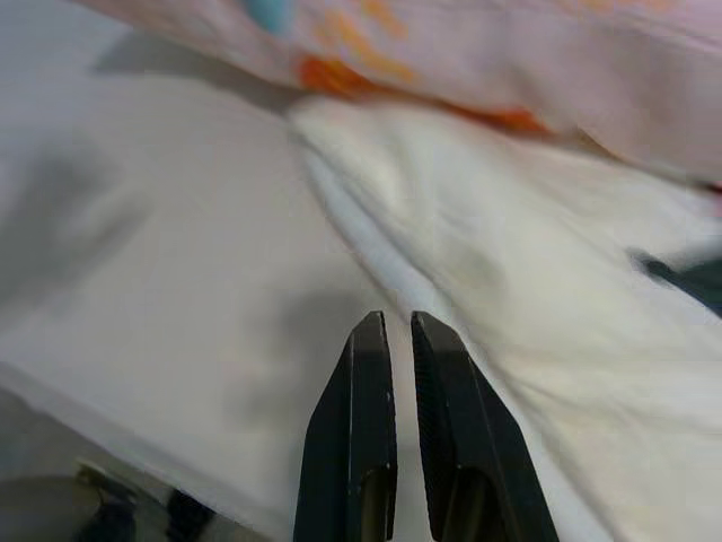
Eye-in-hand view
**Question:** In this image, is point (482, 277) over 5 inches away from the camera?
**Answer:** Yes.

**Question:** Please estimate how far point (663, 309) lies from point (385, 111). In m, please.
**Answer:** Roughly 0.162 meters in a straight line.

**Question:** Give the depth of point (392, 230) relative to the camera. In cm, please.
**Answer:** The camera is 23.5 centimeters from point (392, 230).

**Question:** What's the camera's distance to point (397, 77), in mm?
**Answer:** Somewhere near 219 millimeters.

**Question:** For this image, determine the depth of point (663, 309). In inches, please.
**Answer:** Point (663, 309) sits about 7.9 inches away.

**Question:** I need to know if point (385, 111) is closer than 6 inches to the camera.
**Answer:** No.

